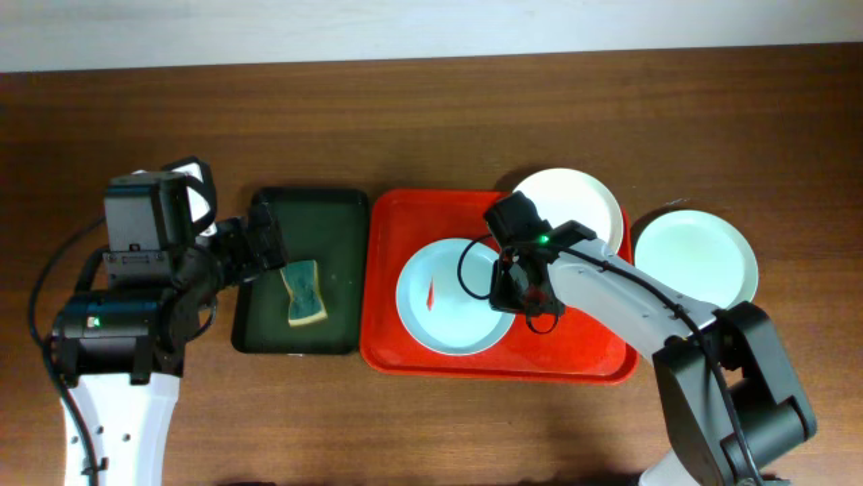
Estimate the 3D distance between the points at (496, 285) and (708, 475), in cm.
39.3
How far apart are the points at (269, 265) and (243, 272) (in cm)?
2.8
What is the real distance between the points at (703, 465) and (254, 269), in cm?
42.8
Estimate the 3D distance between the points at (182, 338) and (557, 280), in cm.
35.7
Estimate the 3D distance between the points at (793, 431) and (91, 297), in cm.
52.6
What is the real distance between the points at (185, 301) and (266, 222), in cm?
16.9
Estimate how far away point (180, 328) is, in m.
0.448
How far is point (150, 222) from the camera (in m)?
0.462
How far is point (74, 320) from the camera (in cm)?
42.5
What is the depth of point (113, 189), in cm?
45.9
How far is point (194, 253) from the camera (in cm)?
54.7
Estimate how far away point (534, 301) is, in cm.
77.4
